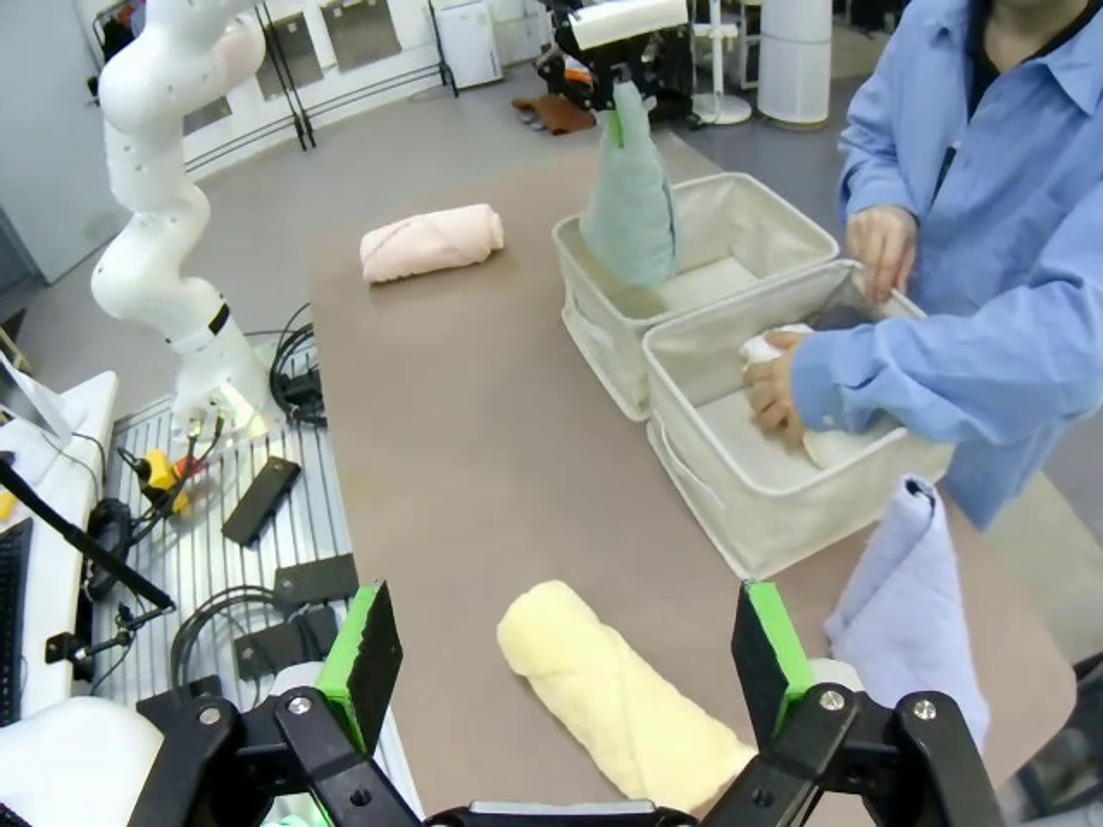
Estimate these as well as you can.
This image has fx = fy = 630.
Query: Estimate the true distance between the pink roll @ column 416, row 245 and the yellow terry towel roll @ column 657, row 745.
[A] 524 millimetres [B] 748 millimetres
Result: B
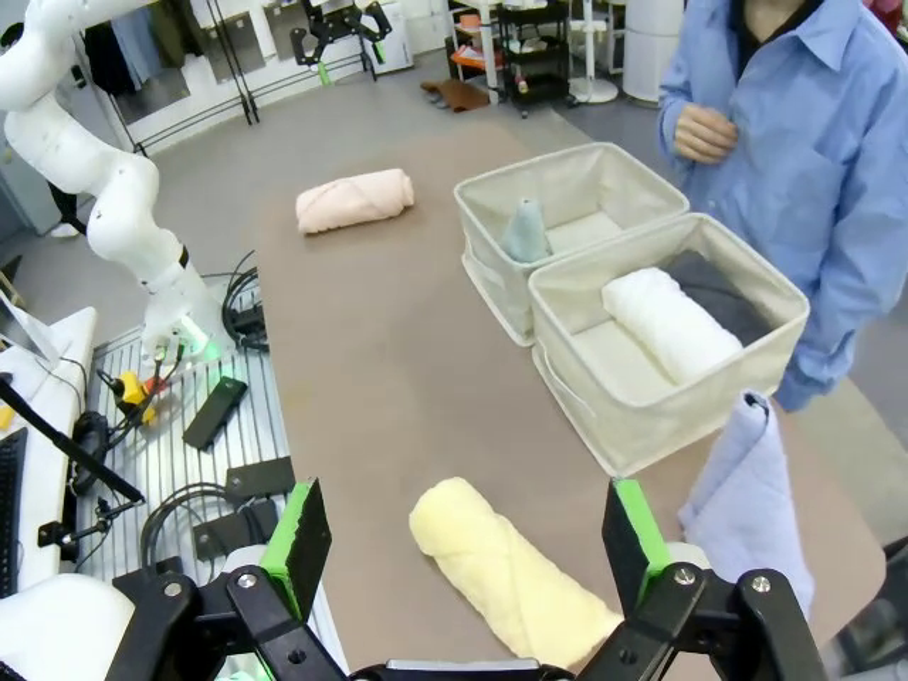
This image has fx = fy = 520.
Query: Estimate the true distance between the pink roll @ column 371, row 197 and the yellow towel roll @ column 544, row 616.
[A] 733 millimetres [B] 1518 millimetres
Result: A
